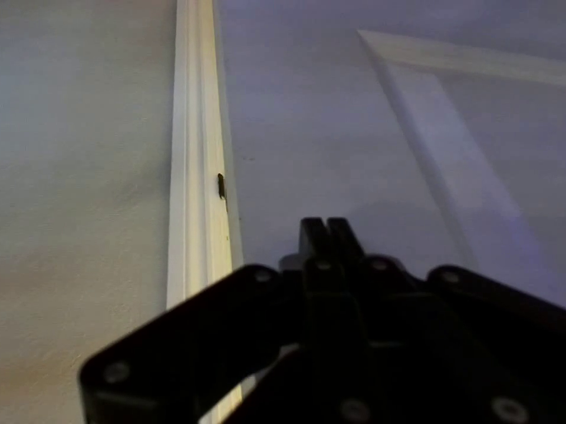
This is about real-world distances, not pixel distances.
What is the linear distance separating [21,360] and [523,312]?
491 millimetres

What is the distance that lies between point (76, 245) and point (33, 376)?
0.16m

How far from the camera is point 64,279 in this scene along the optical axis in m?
0.49

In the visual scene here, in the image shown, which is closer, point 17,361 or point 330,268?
point 330,268

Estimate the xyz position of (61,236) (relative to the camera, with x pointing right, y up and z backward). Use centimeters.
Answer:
(-28.6, -3.2, -53.6)

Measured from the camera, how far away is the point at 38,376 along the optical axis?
428mm

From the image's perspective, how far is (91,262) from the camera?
0.51 metres

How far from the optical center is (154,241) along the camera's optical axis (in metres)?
0.52

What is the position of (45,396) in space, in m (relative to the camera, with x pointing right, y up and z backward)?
(-0.237, -0.185, -0.413)

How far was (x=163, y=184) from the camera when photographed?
1.919 feet

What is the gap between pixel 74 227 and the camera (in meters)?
0.54

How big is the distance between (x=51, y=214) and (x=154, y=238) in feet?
0.53

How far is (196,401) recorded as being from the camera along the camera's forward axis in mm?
88

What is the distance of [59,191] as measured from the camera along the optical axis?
0.59 meters

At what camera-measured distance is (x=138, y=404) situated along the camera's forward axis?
8.1cm

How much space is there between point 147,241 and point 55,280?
11.6cm

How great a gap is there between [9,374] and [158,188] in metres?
0.28

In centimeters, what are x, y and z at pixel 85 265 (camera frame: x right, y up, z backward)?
(-23.8, -6.5, -50.5)

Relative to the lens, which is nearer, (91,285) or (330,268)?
(330,268)

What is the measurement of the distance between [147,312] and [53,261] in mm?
152
